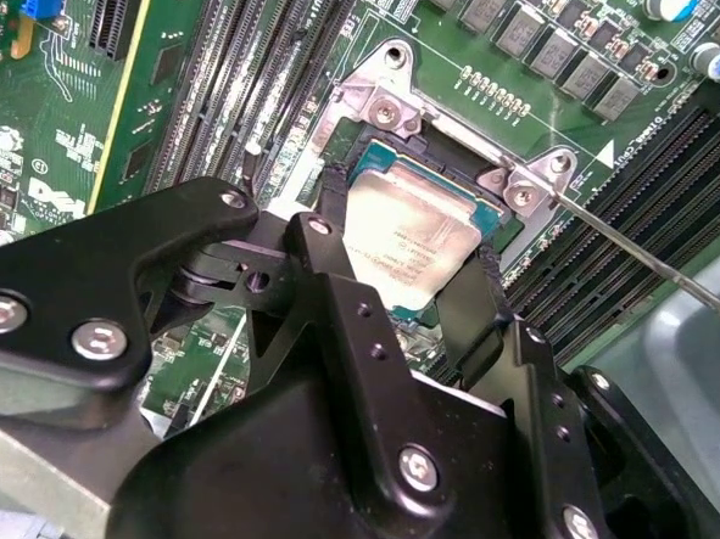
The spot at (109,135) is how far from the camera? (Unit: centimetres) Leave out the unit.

11.2

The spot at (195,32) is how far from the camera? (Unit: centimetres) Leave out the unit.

12.4

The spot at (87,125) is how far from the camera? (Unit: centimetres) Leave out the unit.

14.8

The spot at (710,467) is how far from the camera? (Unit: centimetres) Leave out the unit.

12.6

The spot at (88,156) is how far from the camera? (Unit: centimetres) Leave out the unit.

15.4

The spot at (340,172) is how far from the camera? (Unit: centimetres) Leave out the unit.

13.7

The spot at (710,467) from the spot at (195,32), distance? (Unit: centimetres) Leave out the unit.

17.8

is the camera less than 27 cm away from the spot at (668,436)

yes

